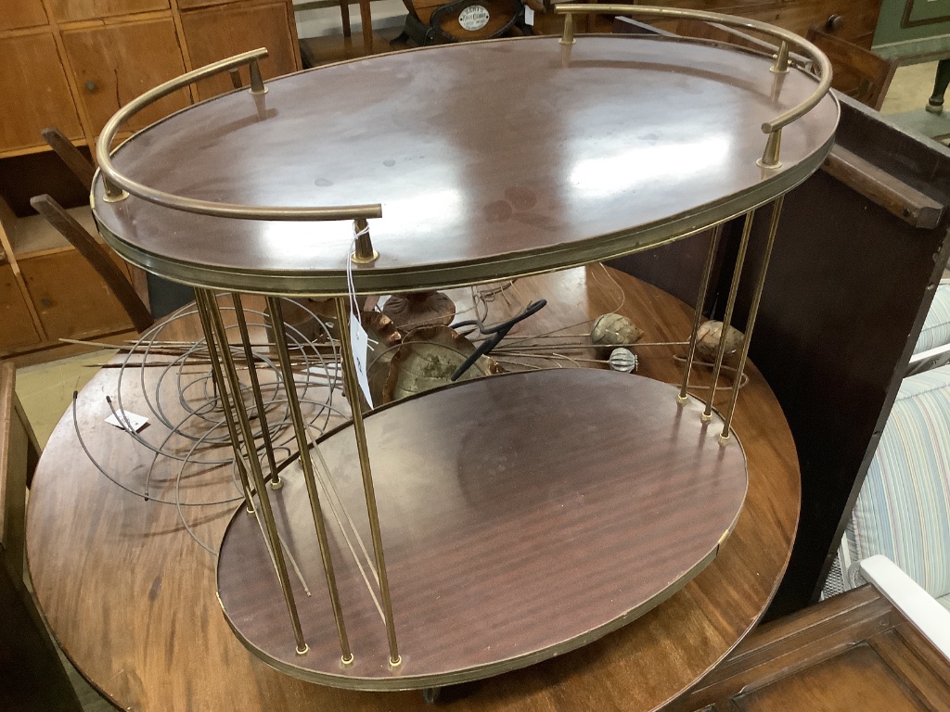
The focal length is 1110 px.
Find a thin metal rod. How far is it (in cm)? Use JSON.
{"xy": [365, 468], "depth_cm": 94.5}
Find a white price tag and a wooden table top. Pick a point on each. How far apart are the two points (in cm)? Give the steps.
White price tag: at (360, 354), depth ≈ 98.4 cm
Wooden table top: at (464, 160), depth ≈ 103.1 cm
Gap in the image plane ≈ 20.2 cm
Depth gap = 103.1 - 98.4 = 4.7 cm
Distance = √(gap in the image plane² + depth gap²) = √(20.2² + 4.7²) = 20.7 cm
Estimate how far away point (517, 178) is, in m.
0.998
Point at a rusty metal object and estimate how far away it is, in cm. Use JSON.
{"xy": [432, 362], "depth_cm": 152.2}
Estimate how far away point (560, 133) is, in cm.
106.9
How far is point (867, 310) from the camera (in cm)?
138.2
